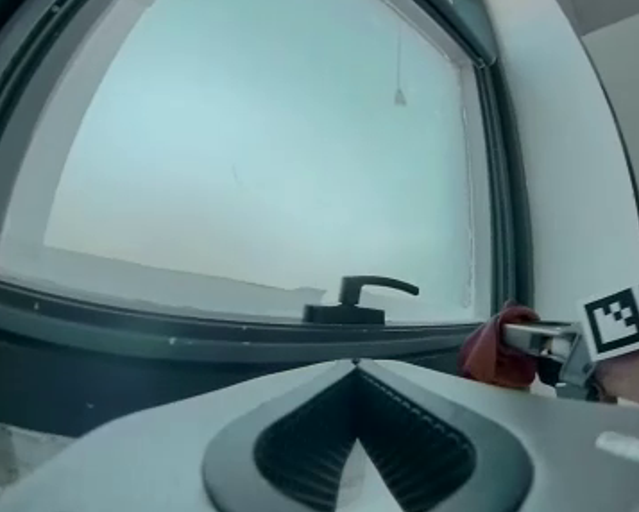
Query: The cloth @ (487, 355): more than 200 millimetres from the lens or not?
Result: yes
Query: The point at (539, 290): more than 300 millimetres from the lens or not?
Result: yes
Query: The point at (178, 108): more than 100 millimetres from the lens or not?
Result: yes
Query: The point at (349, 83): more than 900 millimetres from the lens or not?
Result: no
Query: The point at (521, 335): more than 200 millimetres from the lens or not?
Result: yes
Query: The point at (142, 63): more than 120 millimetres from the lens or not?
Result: yes
